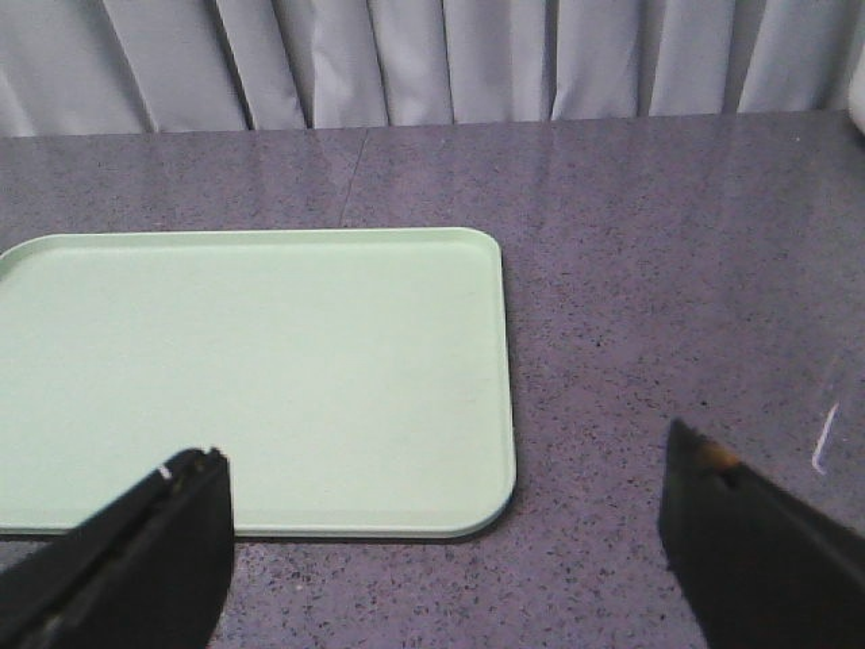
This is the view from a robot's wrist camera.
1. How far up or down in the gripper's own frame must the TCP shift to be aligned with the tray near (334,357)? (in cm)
down by 10.0
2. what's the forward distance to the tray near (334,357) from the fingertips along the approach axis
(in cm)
27.3
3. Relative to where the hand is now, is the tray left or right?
left
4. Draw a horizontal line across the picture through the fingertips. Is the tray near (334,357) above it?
yes
